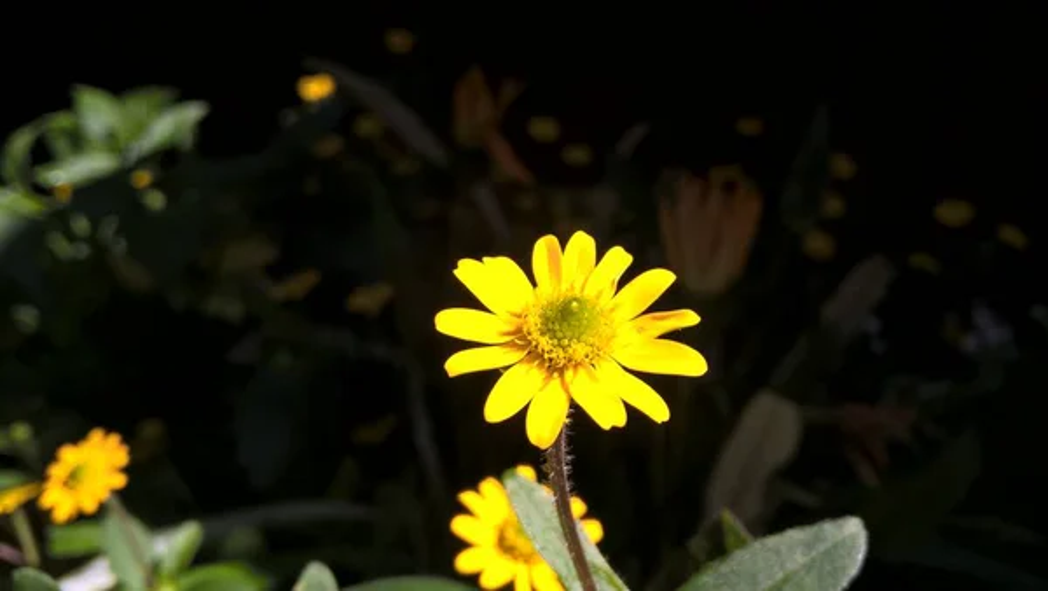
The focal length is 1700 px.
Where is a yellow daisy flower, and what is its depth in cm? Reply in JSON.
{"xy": [568, 334], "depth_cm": 13.2}
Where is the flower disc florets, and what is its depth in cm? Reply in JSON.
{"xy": [568, 331], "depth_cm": 13.2}
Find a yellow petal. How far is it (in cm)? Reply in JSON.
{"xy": [662, 357], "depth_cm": 13.1}
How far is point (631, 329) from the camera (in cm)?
13.5
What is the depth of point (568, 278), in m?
0.138
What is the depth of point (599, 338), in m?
0.134
